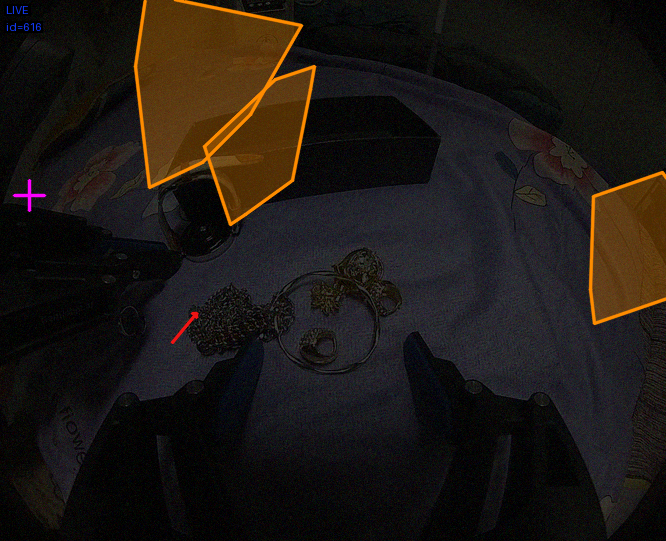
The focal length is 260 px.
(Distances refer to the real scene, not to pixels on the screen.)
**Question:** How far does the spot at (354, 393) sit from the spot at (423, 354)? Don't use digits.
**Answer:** four centimetres

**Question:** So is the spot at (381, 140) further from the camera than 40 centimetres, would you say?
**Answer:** no

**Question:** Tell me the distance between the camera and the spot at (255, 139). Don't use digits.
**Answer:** twenty-two centimetres

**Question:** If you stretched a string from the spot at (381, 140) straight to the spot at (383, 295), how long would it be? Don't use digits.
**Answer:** ten centimetres

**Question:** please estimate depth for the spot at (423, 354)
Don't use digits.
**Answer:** nine centimetres

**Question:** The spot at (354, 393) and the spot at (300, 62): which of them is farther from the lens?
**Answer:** the spot at (300, 62)

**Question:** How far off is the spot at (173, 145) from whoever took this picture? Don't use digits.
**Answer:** twenty-four centimetres

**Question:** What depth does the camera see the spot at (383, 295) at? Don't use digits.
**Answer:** thirteen centimetres

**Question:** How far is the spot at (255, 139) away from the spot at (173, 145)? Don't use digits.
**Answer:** twelve centimetres

